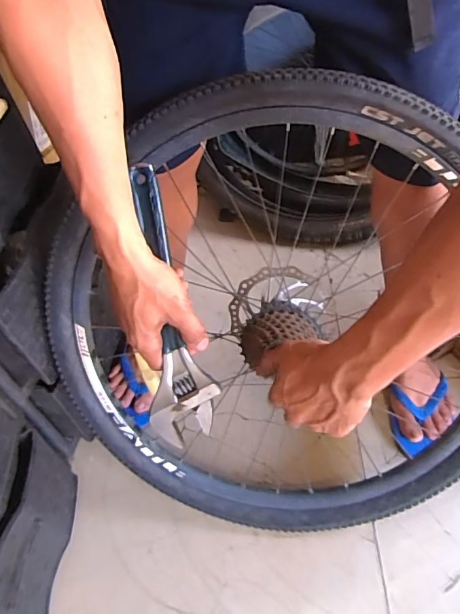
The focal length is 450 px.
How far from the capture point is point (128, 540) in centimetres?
73.0

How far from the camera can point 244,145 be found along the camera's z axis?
3.696 ft

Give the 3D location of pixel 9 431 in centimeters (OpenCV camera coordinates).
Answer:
(-29.4, 16.3, 61.2)

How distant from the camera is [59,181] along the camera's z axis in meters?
0.65

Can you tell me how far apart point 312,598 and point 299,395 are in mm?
399

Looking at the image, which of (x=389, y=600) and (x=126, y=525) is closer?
(x=389, y=600)

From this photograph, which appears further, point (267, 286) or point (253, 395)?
point (253, 395)

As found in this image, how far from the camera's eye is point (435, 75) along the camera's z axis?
1.512 ft

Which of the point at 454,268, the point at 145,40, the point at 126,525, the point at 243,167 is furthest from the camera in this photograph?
the point at 243,167

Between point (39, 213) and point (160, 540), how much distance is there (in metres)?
0.53

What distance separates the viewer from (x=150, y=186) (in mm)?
468

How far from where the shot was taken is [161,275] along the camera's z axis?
0.42 m

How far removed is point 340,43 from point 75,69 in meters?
0.29

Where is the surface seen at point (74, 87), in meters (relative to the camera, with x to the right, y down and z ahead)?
(-0.127, -0.180, 0.351)

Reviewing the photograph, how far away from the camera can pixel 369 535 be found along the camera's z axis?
2.322 ft

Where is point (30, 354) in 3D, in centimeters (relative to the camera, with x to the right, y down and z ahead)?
(-26.8, 6.1, 60.6)

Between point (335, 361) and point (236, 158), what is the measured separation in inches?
32.76

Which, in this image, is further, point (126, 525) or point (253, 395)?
point (253, 395)

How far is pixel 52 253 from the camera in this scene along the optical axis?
0.57 m

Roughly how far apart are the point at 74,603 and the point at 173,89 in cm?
72.2

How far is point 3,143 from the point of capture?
1.925ft

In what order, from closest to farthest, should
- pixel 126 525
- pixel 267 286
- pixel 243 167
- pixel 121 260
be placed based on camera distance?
1. pixel 121 260
2. pixel 267 286
3. pixel 126 525
4. pixel 243 167

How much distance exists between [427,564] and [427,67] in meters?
0.66
